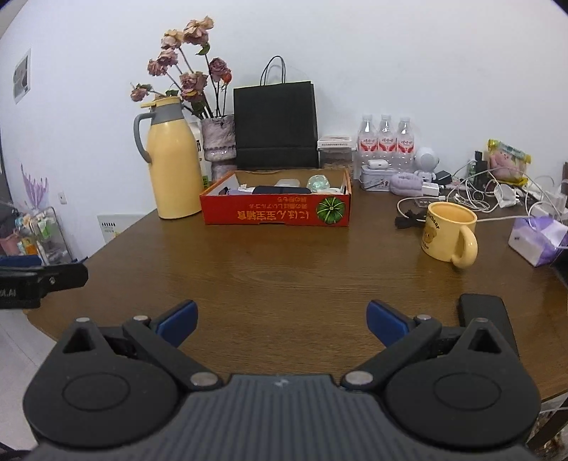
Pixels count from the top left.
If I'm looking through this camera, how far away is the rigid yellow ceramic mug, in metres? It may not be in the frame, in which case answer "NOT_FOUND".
The depth is 0.370 m.
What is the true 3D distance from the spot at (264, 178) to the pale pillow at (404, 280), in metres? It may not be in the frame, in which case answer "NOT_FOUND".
NOT_FOUND
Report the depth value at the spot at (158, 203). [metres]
Approximately 0.635 m.
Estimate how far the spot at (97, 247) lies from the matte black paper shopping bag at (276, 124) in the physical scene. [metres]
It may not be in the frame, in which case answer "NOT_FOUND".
~1.369 m
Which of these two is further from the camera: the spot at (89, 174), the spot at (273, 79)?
The spot at (89, 174), it's more distant.
